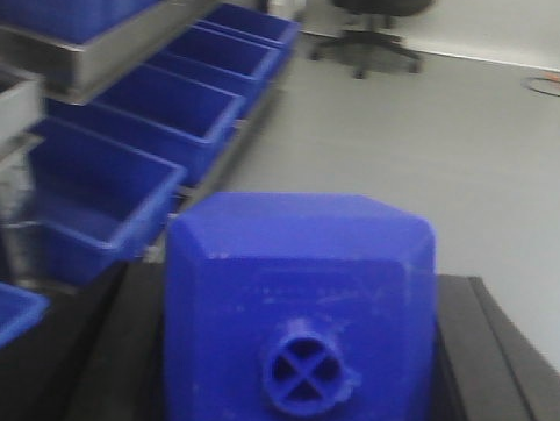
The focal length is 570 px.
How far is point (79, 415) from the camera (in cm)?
7.9
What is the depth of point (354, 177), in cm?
210.8
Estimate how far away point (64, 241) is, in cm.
108.9
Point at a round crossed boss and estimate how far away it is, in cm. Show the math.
Position in the image: (308, 376)
Opposite edges: (269, 395), (340, 355)
Size in pixels = √((340 − 269)² + (395 − 355)²) = 81 px
Real size ≈ 1.2 cm
Distance from the camera = focal length × real size ÷ size in pixels = 570 × 1.2 ÷ 81 = 8.4 cm
